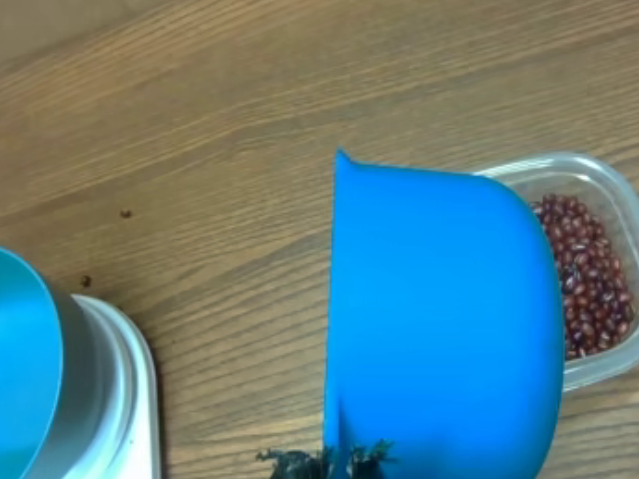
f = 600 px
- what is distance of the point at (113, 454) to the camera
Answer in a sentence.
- From the lens, the point at (113, 454) is about 36.7 cm away.
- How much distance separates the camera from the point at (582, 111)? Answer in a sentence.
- The distance from the camera to the point at (582, 111) comes out to 38.6 cm.
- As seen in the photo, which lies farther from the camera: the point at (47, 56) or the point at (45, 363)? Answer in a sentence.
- Between the point at (47, 56) and the point at (45, 363), the greater distance from the camera belongs to the point at (47, 56).
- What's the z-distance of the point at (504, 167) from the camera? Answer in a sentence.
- The camera is separated from the point at (504, 167) by 31.6 cm.
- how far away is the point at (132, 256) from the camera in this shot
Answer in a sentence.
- The range from the camera to the point at (132, 256) is 45.3 cm.
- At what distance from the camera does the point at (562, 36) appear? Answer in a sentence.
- The distance between the lens and the point at (562, 36) is 40.9 cm.
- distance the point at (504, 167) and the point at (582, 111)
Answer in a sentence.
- The point at (504, 167) and the point at (582, 111) sit about 11.0 cm from each other.
